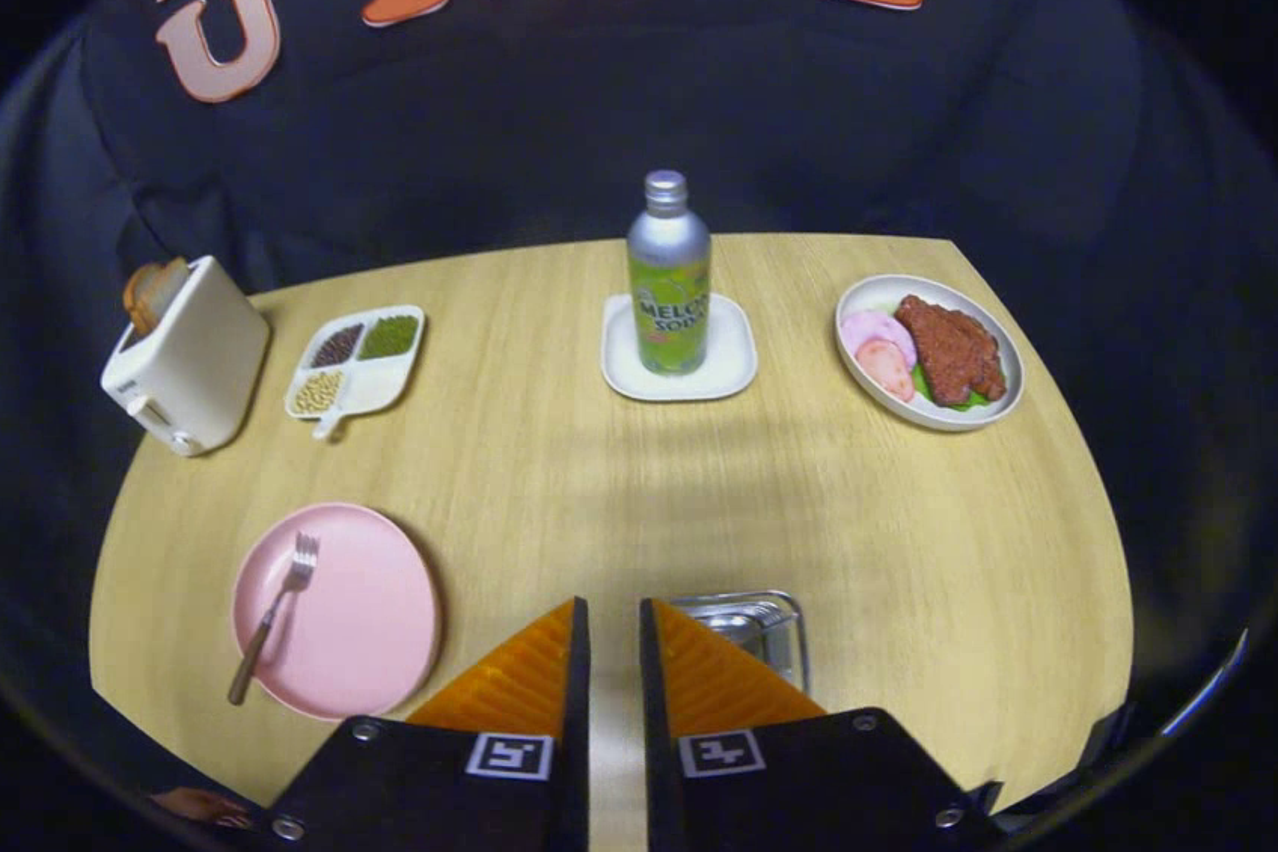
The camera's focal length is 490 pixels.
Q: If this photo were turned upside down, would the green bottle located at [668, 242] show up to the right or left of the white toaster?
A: left
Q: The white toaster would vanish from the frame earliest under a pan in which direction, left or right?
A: right
